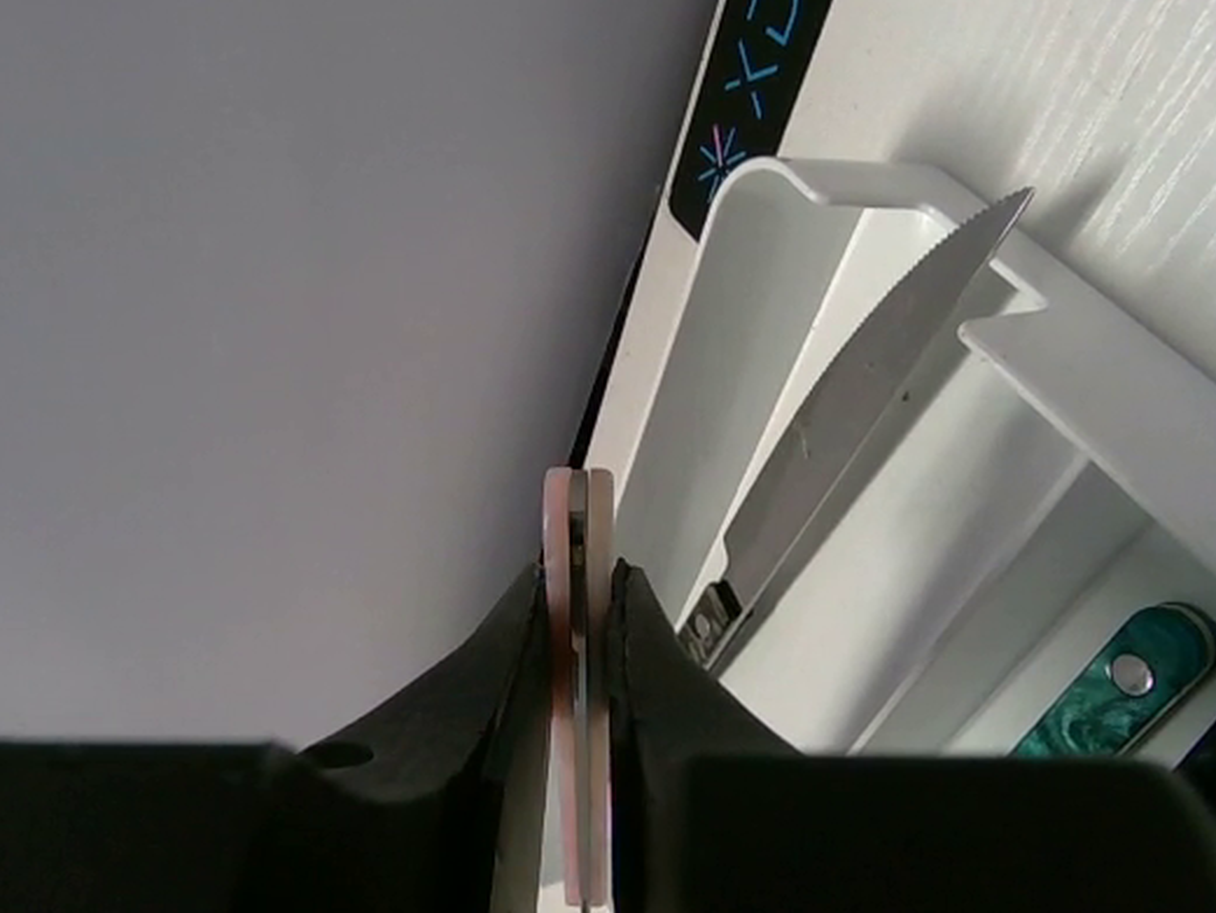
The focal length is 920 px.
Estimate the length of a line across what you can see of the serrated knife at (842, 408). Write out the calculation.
Real size ≈ 1.6 cm
Edges: (811, 387), (871, 428)
Apparent size = sqrt((871 - 811)^2 + (428 - 387)^2) = 73 px
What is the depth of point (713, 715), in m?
0.087
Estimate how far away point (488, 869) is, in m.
0.063
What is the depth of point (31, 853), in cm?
3.1
